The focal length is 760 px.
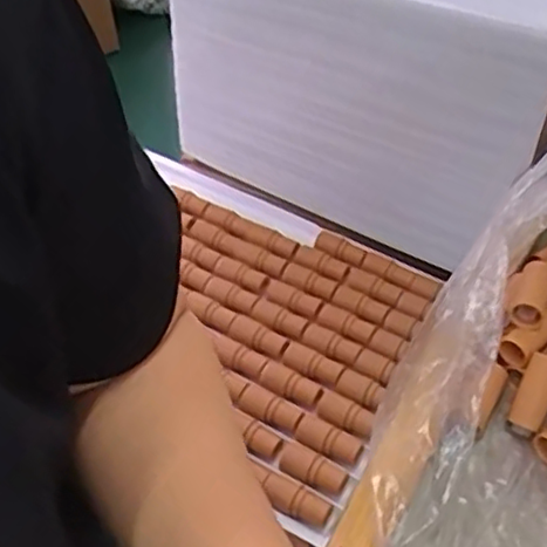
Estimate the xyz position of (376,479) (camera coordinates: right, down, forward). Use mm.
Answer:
(54, 108, 399)

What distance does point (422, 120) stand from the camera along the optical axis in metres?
0.770

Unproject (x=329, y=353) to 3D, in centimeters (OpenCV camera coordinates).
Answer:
(5.3, 7.5, 71.1)

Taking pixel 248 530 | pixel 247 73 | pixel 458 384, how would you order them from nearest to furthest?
pixel 248 530 < pixel 458 384 < pixel 247 73

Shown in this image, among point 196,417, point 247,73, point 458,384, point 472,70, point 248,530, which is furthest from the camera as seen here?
point 247,73

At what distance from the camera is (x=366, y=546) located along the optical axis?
1.263ft

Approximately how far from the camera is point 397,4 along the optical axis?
707 millimetres

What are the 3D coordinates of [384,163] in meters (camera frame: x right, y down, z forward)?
(0.124, -0.123, 0.838)

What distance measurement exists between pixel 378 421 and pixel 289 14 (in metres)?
0.509

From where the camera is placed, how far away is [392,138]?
0.803 m

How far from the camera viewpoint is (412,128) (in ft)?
2.563

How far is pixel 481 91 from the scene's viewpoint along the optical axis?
72.2 centimetres

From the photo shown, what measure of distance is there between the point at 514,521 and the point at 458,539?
0.036m

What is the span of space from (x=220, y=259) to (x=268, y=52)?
23.5cm

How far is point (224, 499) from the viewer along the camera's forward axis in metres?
0.329

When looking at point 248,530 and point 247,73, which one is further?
point 247,73

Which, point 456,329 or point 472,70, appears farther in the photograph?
point 472,70

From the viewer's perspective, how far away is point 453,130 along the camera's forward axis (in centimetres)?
76.5

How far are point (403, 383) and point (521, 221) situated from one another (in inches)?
4.81

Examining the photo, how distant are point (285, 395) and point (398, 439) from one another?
0.283 m

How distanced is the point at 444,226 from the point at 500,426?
0.413m

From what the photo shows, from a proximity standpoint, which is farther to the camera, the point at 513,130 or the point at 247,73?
the point at 247,73

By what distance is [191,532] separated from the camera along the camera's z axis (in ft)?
1.045
